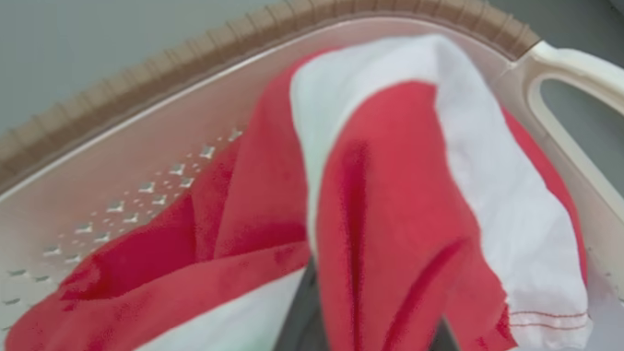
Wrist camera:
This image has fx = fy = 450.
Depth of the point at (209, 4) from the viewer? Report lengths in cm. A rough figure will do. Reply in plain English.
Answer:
It's 31 centimetres away.
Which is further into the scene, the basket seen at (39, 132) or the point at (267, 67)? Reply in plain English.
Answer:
Probably the point at (267, 67).
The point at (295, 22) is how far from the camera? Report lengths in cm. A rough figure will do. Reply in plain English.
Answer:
Estimated at 15 centimetres.
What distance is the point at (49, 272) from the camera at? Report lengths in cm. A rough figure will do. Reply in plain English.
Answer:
18 centimetres or so.
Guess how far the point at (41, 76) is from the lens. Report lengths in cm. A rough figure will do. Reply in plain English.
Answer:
29 centimetres from the camera.
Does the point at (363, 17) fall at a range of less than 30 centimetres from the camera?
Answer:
Yes.
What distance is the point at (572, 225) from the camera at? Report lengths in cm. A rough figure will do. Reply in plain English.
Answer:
Its depth is about 15 centimetres.
